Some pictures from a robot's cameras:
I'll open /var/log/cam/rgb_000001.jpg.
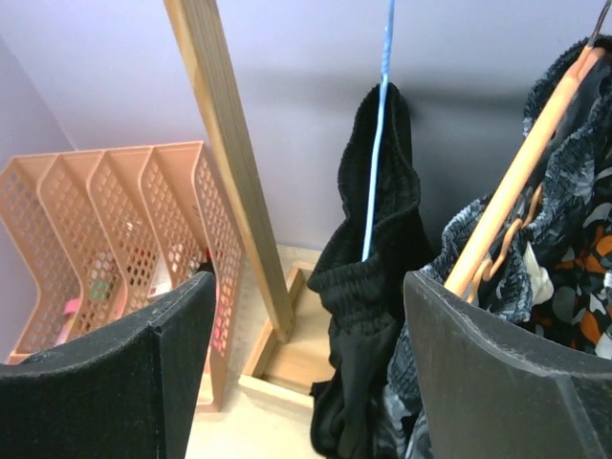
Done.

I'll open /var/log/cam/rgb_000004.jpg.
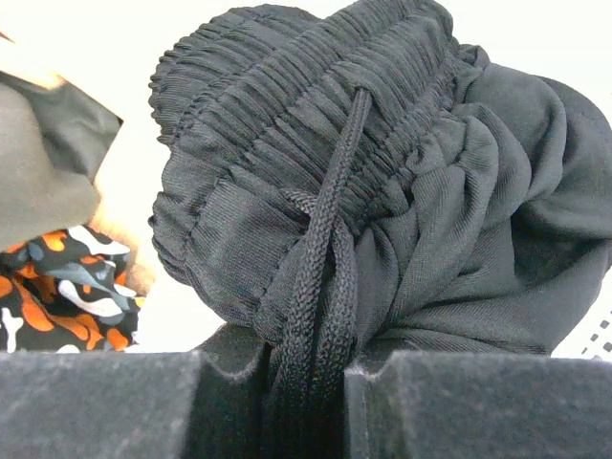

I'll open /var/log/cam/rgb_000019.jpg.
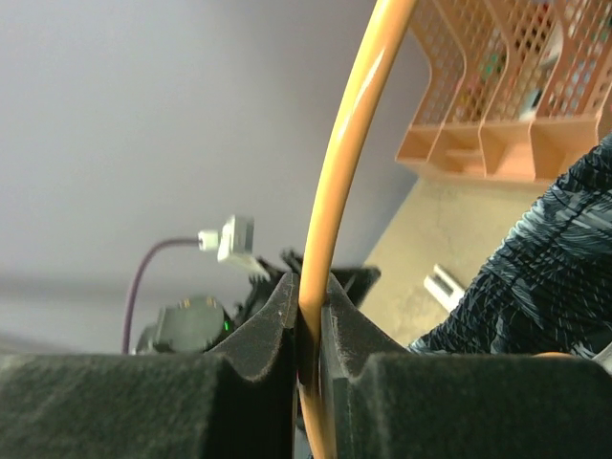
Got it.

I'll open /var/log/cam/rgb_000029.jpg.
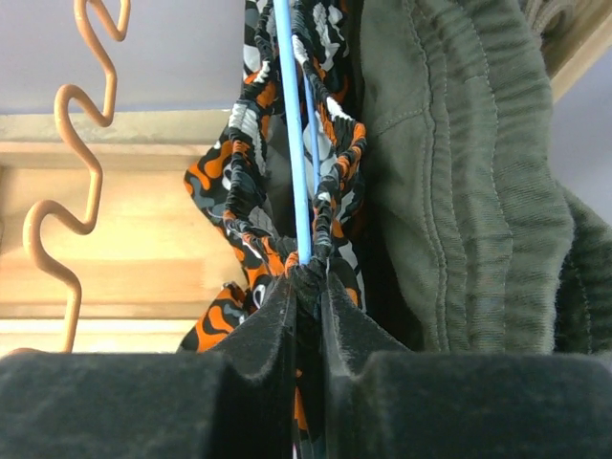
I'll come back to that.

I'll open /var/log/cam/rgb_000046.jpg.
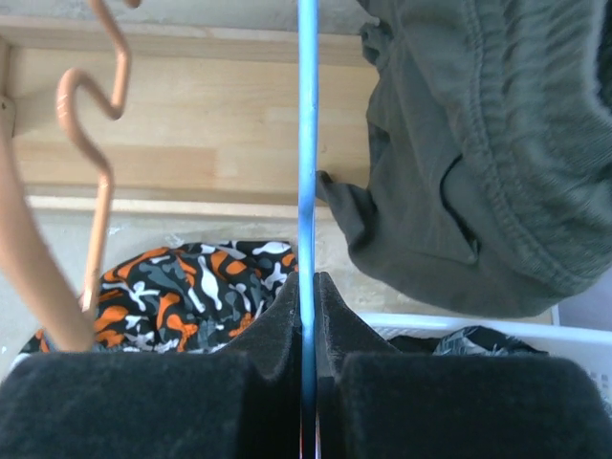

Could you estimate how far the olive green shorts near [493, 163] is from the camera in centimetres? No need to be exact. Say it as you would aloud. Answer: Thirteen centimetres
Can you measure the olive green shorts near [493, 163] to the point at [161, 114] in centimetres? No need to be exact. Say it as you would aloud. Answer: Fifty centimetres
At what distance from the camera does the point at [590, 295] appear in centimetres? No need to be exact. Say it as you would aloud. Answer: Fifty-three centimetres
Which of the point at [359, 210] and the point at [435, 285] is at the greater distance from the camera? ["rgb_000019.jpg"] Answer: The point at [359, 210]
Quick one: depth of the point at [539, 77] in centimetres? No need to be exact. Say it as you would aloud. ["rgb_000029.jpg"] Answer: Twelve centimetres
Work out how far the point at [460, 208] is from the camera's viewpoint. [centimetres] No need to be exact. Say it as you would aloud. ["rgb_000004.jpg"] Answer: Eleven centimetres
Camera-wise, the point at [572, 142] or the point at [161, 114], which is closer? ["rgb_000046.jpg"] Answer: The point at [572, 142]
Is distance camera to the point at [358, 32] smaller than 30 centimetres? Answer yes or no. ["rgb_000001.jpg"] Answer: No
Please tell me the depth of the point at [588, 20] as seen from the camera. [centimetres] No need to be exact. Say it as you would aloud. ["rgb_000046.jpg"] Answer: Ten centimetres
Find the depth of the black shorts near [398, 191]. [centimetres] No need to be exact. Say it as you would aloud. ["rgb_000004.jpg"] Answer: Eleven centimetres
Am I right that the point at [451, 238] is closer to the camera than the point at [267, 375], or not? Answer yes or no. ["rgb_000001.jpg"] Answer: Yes
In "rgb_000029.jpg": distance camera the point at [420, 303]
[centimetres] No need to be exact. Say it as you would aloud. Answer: Fifteen centimetres
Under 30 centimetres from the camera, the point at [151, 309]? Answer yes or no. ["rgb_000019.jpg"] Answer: No
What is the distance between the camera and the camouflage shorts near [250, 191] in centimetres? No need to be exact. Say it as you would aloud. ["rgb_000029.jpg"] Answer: Seventeen centimetres
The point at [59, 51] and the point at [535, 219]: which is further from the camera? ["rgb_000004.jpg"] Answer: The point at [59, 51]
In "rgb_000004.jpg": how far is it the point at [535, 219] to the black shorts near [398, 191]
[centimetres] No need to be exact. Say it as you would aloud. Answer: Six centimetres
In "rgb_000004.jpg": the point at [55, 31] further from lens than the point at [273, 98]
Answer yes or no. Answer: Yes
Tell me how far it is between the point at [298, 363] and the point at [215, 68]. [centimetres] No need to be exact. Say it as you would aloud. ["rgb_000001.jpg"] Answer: Forty-eight centimetres
